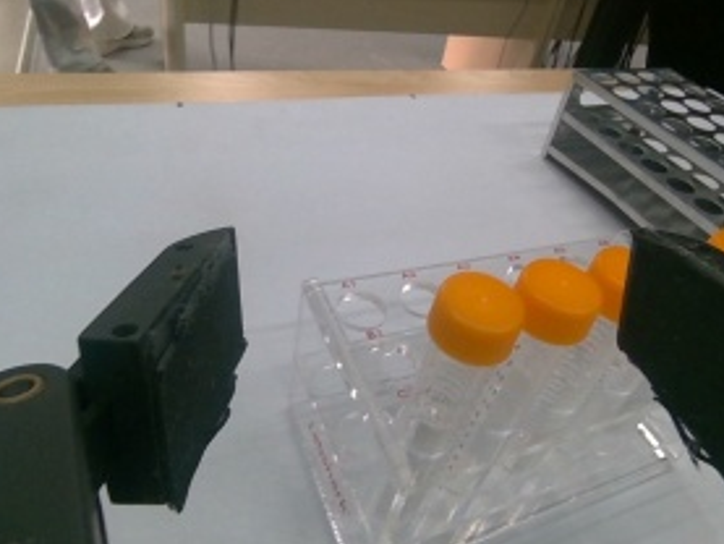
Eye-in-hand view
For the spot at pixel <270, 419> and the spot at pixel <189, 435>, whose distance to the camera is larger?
spot at pixel <270, 419>
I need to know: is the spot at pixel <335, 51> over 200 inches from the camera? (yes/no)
No
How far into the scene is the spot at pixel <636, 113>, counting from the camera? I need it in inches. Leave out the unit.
14.4
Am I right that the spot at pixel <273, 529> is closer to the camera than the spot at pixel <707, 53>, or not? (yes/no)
Yes
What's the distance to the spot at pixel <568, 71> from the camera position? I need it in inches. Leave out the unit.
27.1
